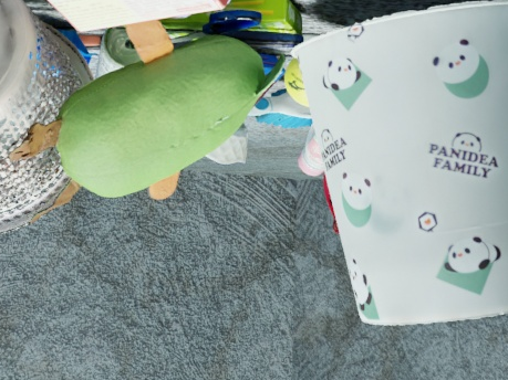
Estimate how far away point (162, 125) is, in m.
0.813
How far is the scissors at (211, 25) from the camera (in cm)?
90.3
